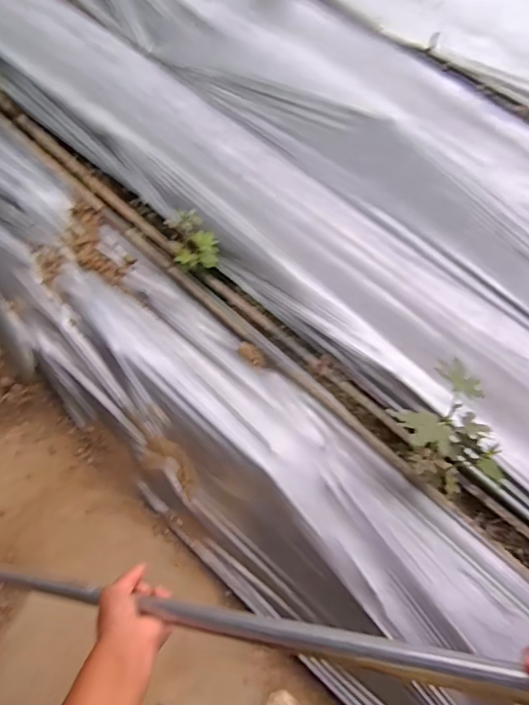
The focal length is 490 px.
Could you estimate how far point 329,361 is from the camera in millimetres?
1484

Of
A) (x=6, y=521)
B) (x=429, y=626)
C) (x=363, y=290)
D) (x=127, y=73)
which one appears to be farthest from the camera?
(x=127, y=73)

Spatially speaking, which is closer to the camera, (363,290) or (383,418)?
(383,418)

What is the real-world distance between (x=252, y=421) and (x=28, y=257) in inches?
34.03

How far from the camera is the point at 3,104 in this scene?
179.8 cm

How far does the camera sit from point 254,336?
1518mm

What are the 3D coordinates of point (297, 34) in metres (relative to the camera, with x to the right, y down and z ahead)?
(0.161, -1.559, 2.448)

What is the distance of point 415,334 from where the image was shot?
1.680 m

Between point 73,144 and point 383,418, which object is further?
point 73,144

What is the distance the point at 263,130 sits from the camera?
7.238 ft

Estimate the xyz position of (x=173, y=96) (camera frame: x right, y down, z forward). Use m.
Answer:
(-0.425, -1.195, 2.297)

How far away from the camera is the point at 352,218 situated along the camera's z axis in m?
2.031

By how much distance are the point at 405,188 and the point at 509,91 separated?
0.744m

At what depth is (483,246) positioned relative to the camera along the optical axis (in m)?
1.984

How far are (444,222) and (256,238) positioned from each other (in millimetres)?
814

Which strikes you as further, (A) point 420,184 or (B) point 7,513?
(A) point 420,184

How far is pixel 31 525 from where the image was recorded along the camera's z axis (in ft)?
4.465

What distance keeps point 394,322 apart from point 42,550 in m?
1.292

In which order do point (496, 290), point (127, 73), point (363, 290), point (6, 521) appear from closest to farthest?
point (6, 521)
point (363, 290)
point (496, 290)
point (127, 73)

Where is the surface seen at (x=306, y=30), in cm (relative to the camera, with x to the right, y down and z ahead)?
(20.1, -157.2, 244.1)

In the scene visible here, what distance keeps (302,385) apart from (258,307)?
30.7cm

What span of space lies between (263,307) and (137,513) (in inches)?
28.60

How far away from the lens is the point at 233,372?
4.688 ft
